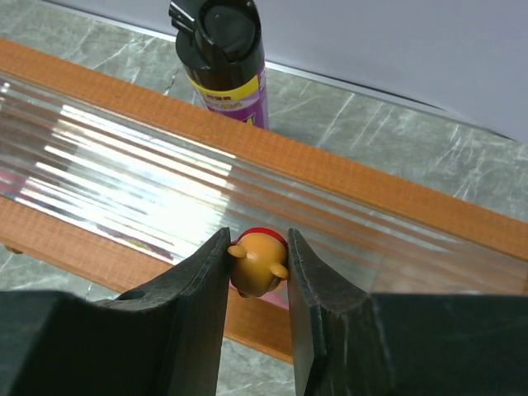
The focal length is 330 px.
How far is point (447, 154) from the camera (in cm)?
47.3
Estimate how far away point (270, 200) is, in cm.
17.8
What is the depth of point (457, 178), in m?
0.47
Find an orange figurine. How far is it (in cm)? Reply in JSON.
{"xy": [259, 252], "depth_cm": 11.8}
